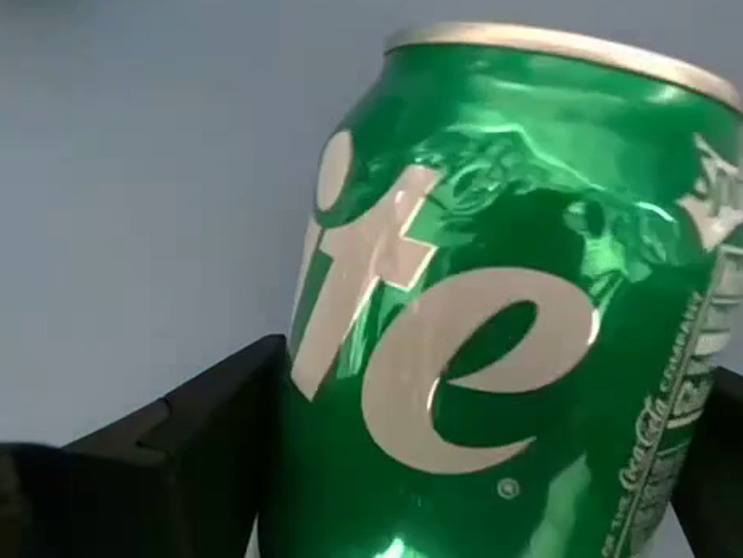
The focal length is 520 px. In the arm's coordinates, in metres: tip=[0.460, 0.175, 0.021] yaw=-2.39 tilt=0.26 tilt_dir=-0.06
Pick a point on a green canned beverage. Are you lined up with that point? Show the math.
Green canned beverage: at (531, 241)
Going straight down, the gripper lands at: (462, 359)
Offset right in the image ≈ 0.012 m
Offset up in the image ≈ 0.030 m
Image right, in the arm's axes = (cos(yaw), sin(yaw)) = (cos(-2.39), sin(-2.39)) = (-0.731, -0.683)
Image up, in the arm's axes = (-sin(yaw), cos(yaw)) = (0.683, -0.731)
Move = offset right × image right + offset up × image up = 0.012 × (-0.731, -0.683) + 0.030 × (0.683, -0.731) = (0.012, -0.030) m
New position = tip + move = (0.460, 0.175) + (0.012, -0.030) = (0.472, 0.145) m
Distance to move = √(0.012² + (-0.030)²) = 0.032 m
Lined up (within 0.02 m)? 0.032 ≥ 0.02, so no
